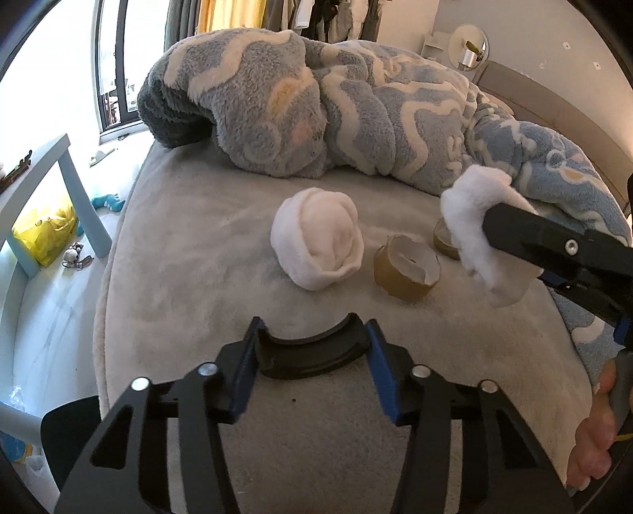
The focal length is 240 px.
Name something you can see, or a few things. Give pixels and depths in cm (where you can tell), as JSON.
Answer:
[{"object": "fluffy blue blanket", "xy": [317, 98], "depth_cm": 18.2}, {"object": "spent tape roll", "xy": [406, 267]}, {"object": "yellow bag", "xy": [43, 233]}, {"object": "blue side table", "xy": [80, 191]}]

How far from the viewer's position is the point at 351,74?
0.202m

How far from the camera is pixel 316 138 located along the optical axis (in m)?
0.207

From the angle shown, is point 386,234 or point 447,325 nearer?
point 447,325

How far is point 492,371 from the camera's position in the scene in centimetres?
12.0

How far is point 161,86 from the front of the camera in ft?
0.434

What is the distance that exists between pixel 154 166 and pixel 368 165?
0.257 metres

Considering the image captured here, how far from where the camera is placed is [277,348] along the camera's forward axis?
108 millimetres

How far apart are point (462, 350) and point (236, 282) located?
149mm

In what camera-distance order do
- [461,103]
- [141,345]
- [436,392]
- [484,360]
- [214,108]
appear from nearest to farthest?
[436,392] < [141,345] < [484,360] < [214,108] < [461,103]

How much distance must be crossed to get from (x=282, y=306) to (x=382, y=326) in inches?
2.33

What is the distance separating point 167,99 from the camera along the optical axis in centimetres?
14.5

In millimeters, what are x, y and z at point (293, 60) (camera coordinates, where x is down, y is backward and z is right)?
(-169, -151, -18)

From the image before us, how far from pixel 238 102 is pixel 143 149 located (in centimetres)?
156.7

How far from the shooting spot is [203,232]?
0.160m

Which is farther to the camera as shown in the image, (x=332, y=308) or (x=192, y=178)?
(x=192, y=178)

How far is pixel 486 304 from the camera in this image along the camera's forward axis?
165 millimetres

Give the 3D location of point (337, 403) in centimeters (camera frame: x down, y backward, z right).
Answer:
(6.5, -9.9, 1.1)
